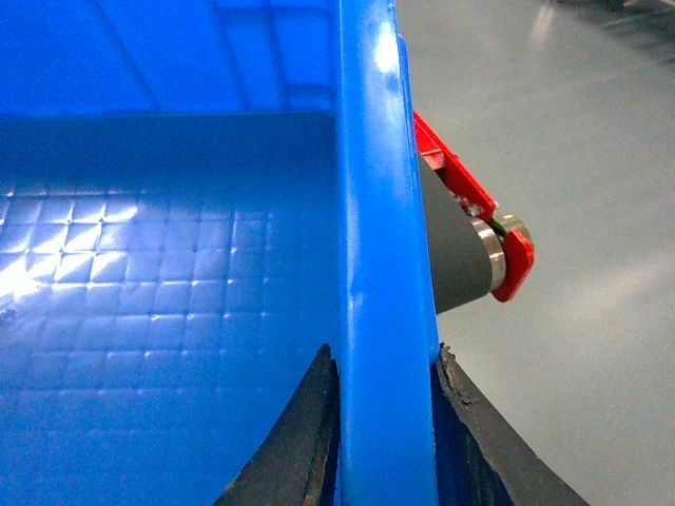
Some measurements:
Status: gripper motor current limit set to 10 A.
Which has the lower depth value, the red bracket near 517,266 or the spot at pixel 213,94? the spot at pixel 213,94
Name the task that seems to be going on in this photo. handling a blue plastic container
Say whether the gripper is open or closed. can't tell for certain
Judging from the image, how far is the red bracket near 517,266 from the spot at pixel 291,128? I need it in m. around 0.293 m
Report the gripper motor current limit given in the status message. 10 A
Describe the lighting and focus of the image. The light is fairly even with bright glare on the shiny blue plastic, and the view is a little soft.
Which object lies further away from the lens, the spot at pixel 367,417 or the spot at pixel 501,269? the spot at pixel 501,269
